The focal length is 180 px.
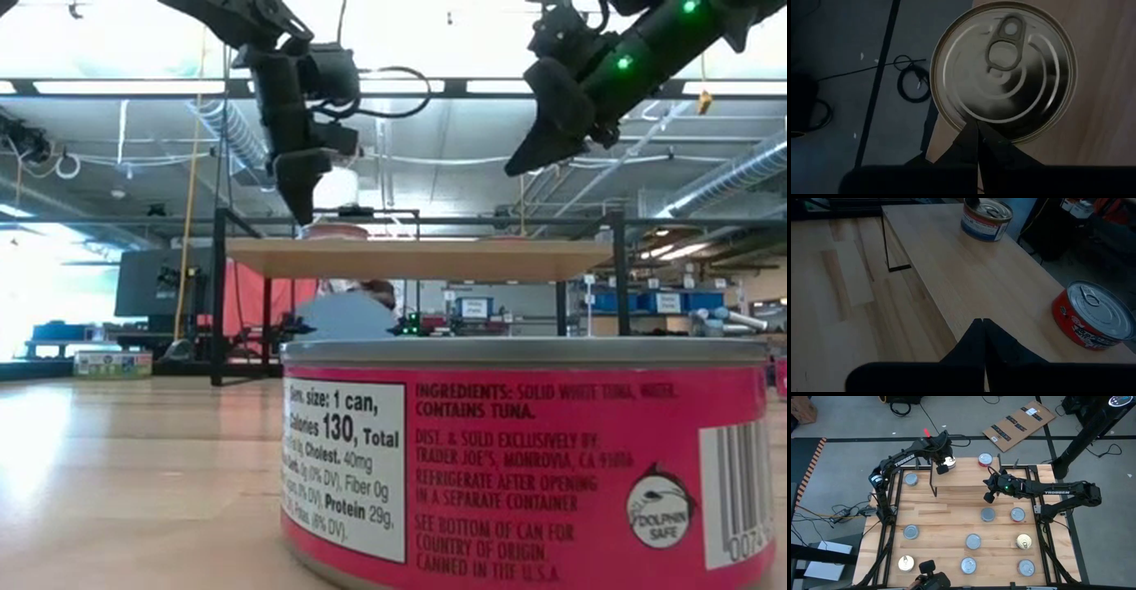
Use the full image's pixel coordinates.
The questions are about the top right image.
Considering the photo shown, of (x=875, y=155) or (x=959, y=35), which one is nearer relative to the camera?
(x=959, y=35)

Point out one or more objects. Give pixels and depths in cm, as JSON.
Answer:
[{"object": "silver-topped tin", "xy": [1004, 71], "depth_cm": 13.3}]

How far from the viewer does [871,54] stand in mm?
1441

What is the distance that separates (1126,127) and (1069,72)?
178 mm

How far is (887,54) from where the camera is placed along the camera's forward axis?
1.39m

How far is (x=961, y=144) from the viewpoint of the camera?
0.07 meters

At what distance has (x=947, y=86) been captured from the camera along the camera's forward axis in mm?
135

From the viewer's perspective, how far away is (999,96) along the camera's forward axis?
5.20 inches

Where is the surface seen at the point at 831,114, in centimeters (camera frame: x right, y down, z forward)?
(-127.2, 14.7, 165.4)

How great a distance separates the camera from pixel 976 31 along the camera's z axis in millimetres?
137

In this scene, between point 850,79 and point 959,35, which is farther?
point 850,79

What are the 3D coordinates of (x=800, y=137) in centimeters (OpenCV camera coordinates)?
(-174.1, 41.4, 183.5)

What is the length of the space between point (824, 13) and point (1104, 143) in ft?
7.20

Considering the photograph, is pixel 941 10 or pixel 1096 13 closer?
pixel 1096 13

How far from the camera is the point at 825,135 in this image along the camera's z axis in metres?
1.70

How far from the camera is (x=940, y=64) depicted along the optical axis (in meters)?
0.14

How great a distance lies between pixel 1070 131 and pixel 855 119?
68.23 inches

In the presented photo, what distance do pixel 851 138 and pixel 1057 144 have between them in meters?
1.80
